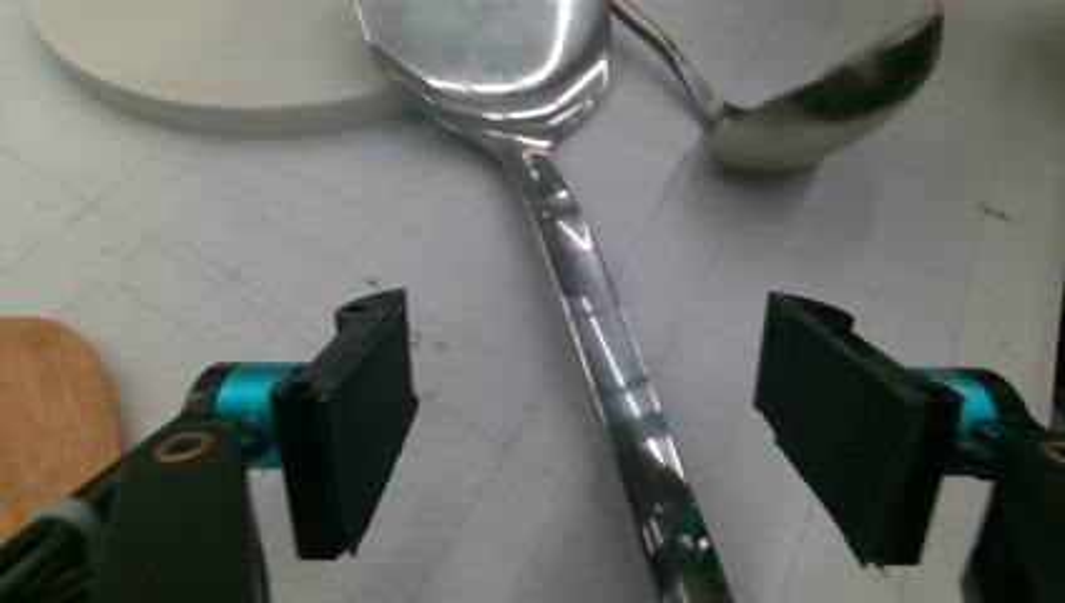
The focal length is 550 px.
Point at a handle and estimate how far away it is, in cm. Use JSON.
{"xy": [679, 546], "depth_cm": 12.3}
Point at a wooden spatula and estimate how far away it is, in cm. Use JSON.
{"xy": [61, 443], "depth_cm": 12.6}
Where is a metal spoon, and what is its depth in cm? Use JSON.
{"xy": [498, 61], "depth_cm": 19.1}
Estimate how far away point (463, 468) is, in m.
0.14
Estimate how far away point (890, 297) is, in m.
0.17
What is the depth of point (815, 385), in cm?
8.5
